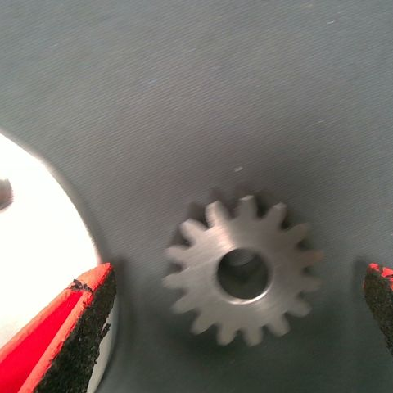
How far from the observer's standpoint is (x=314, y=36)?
0.313ft

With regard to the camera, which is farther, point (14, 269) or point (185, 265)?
point (14, 269)

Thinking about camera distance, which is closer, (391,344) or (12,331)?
(391,344)

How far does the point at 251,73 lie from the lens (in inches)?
3.89

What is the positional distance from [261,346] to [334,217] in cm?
5.5

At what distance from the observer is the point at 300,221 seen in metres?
0.107

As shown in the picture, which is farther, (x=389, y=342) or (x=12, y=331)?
(x=12, y=331)

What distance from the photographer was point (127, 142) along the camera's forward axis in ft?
0.342

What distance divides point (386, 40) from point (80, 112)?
0.328 feet

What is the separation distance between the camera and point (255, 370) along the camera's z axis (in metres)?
0.118

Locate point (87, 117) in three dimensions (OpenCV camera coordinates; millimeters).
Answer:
(-35, -26, 103)

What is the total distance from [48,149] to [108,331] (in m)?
0.067

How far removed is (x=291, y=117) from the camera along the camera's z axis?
0.330 ft

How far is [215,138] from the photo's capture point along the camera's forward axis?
0.103 meters

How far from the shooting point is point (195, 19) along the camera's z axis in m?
0.096

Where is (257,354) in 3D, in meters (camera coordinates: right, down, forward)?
(0.023, 0.059, 0.117)

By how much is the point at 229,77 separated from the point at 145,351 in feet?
0.336

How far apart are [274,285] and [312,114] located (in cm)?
5.6

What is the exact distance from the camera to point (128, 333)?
0.385 feet

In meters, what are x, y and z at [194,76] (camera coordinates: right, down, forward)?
(-0.001, -0.038, 0.100)

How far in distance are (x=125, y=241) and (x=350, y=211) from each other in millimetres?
78
